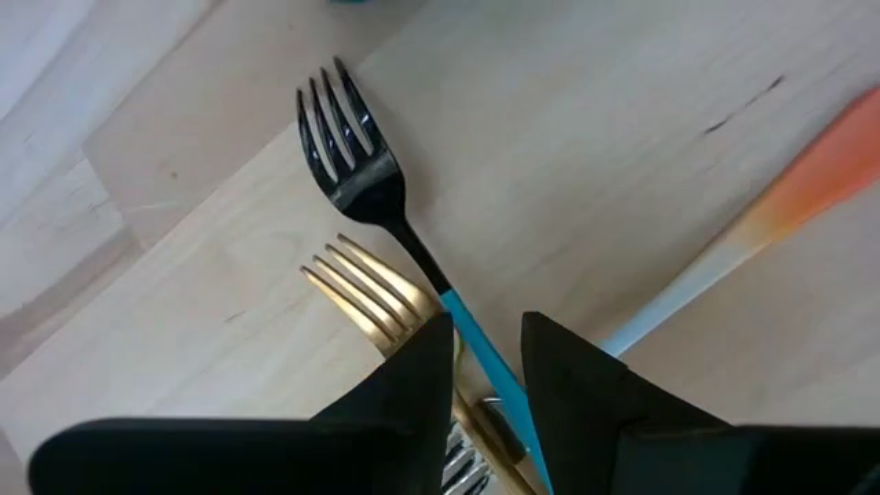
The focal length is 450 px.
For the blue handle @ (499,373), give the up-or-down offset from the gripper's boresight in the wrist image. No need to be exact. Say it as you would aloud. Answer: Down: two centimetres.
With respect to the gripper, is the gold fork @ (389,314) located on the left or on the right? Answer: Left.
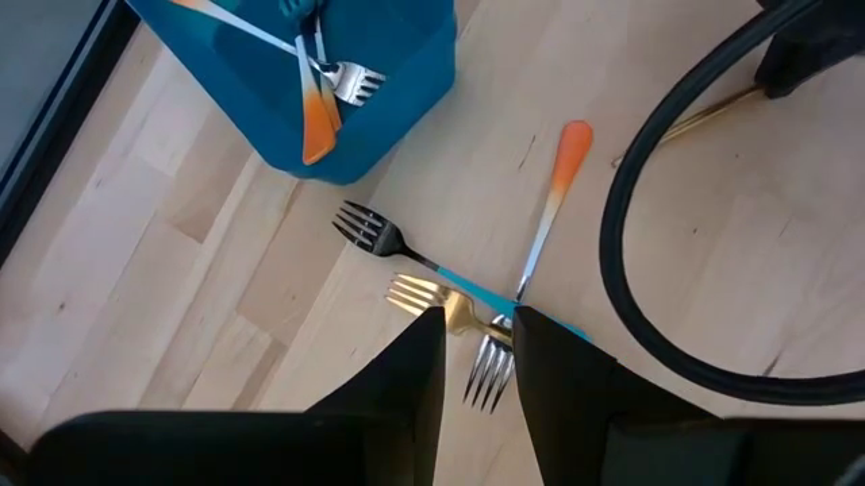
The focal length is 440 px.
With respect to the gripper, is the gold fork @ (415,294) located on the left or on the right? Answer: Left.
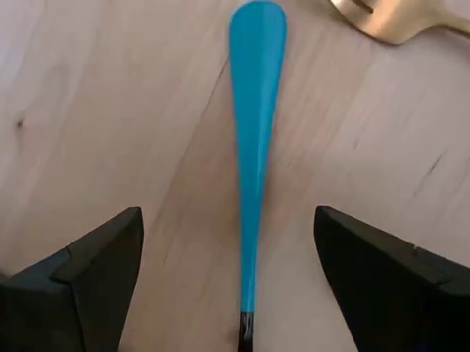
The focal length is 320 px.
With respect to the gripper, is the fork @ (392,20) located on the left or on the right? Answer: Right.
